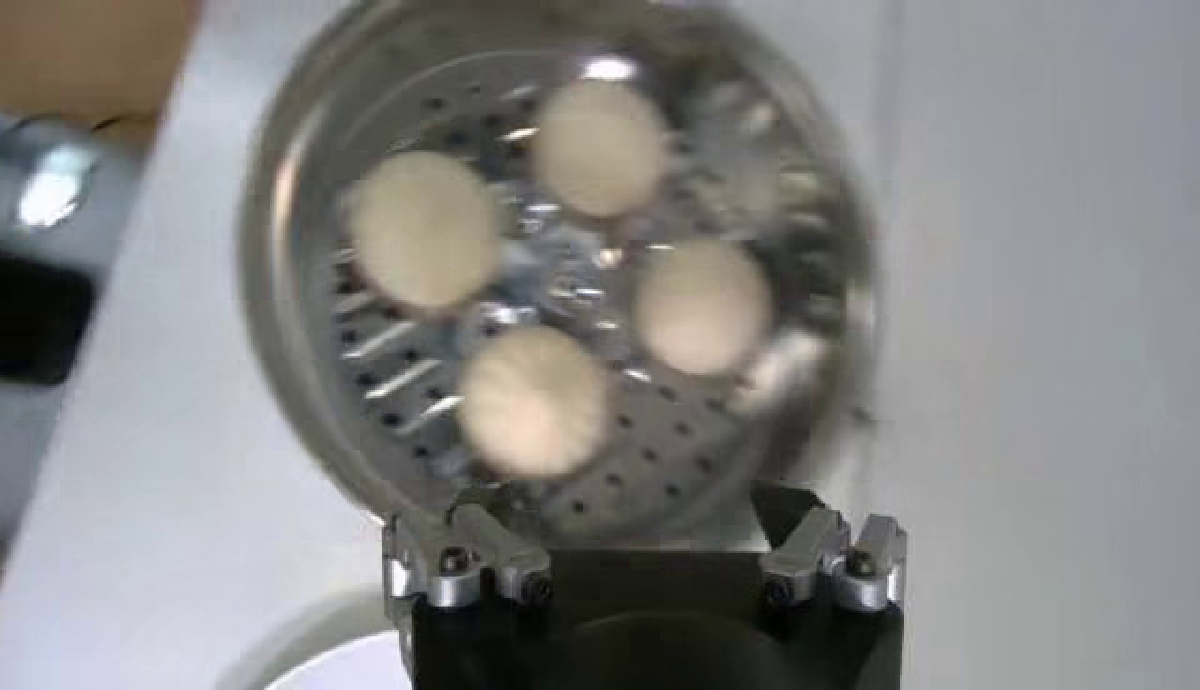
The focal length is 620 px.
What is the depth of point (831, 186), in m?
0.326
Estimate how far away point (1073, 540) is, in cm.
59.0
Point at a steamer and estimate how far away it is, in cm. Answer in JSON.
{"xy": [807, 225], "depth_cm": 33.6}
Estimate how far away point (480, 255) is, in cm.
31.6
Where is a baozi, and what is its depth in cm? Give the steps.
Pixel: (535, 400)
Opposite edges: (534, 327), (534, 479)
Apparent span = 479 - 327 = 152 px
True span ~ 7.7 cm
Depth = focal length * true span / apparent span = 620 * 7.7 / 152 = 31.4 cm
